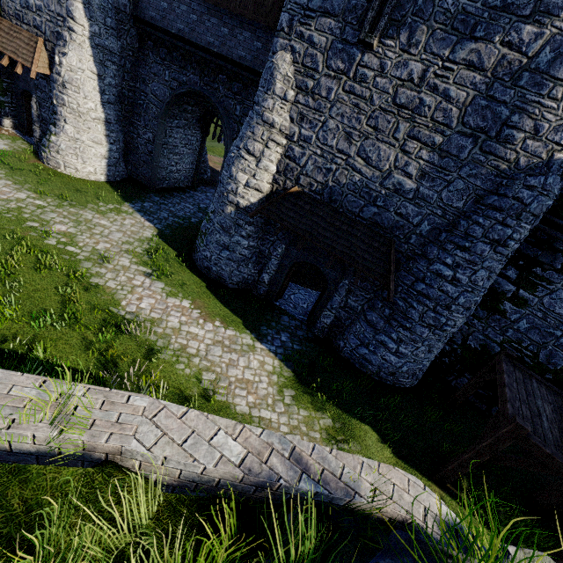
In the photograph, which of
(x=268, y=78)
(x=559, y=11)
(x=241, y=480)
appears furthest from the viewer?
(x=268, y=78)

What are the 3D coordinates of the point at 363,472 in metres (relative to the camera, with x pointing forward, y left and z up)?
(3.08, -0.90, -2.09)

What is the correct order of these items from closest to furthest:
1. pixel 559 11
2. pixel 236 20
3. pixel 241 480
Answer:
pixel 241 480
pixel 559 11
pixel 236 20

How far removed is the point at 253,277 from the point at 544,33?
11.8 meters

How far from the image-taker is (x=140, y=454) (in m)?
2.51

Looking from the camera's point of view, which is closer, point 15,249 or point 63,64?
point 15,249

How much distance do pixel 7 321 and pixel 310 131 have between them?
1113cm

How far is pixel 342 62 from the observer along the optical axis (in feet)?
29.8

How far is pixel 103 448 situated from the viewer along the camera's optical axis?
246 centimetres

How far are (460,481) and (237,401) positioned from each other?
732 centimetres

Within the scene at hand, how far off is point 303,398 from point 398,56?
11.1 meters

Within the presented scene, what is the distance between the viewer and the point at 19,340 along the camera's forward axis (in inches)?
303

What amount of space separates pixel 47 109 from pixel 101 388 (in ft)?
66.6

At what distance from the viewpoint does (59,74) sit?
14.0 meters

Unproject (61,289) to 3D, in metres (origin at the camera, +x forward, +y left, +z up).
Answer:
(9.55, 7.48, -0.28)

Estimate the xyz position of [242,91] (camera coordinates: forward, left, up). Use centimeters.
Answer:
(1390, 193, 940)

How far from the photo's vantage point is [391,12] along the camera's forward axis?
8133 millimetres

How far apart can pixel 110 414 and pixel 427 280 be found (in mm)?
9738

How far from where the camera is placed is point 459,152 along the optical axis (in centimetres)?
859

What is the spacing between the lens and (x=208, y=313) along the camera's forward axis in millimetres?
11242

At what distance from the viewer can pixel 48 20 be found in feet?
44.6

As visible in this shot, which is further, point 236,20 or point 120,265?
point 236,20
